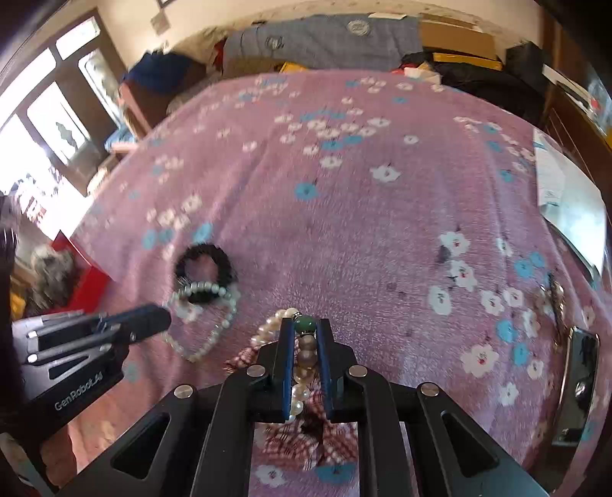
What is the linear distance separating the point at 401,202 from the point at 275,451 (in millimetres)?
210

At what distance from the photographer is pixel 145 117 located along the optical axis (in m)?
1.15

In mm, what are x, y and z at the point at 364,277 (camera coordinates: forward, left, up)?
(159, -43, -9)

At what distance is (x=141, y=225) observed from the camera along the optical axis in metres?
0.24

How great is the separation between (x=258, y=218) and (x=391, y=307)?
13.2 centimetres

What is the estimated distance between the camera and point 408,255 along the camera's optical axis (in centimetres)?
15.9

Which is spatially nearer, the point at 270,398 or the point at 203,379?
the point at 270,398

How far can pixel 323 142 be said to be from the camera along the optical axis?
237 mm

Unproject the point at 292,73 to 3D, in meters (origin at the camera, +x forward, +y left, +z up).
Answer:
(0.382, 0.022, 0.407)

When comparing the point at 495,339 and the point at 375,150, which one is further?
the point at 375,150

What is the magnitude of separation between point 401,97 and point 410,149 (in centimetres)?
14.5

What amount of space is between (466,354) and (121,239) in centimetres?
37.4

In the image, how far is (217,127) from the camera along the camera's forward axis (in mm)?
314

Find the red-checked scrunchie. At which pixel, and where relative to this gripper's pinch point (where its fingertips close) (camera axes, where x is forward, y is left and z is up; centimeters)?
(306,436), offset (-1.8, -0.1, -6.6)

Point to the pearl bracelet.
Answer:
[273,325]

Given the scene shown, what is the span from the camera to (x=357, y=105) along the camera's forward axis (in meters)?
0.27

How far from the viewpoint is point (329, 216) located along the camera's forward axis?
188 mm

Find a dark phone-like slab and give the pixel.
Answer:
[578, 382]

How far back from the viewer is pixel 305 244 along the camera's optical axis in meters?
0.18

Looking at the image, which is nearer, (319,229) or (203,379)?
(203,379)
